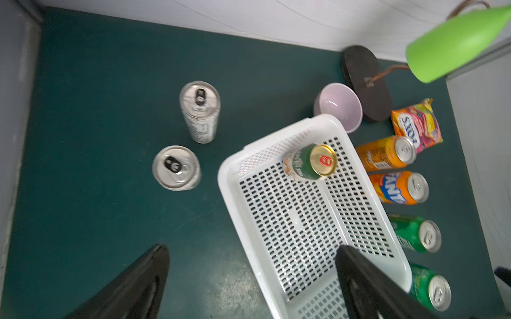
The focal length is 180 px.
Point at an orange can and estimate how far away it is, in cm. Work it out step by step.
Location: (389, 153)
Opposite edges: (382, 139), (391, 168)
Size in the image = sqrt((391 - 382)^2 + (168 - 139)^2) = 30 px
Physical size: about 6.1 cm
Distance from the camera = focal length * physical size / size in the image = 180 * 6.1 / 30 = 36.6 cm
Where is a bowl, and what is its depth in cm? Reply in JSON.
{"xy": [338, 101], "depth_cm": 43.9}
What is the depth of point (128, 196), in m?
0.339
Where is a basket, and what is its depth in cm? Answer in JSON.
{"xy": [293, 219], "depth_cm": 40.0}
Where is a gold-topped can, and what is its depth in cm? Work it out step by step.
Location: (311, 162)
Opposite edges: (308, 145), (312, 179)
Size in the image = sqrt((312 - 308)^2 + (179 - 145)^2) = 34 px
Physical size: about 5.8 cm
Distance from the camera = focal length * physical size / size in the image = 180 * 5.8 / 34 = 30.7 cm
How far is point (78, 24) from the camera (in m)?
0.368
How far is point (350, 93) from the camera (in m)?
0.418
